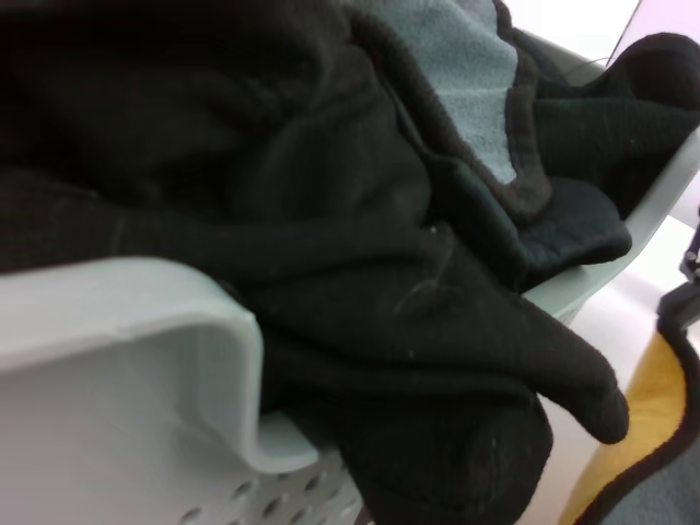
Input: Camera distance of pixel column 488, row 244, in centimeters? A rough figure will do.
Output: 12 cm
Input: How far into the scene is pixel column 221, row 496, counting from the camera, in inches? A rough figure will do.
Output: 4 in
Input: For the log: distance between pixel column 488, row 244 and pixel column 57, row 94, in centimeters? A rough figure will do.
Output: 8 cm
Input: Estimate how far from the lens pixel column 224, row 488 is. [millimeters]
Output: 100 mm
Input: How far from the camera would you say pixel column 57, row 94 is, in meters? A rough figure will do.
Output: 0.07 m
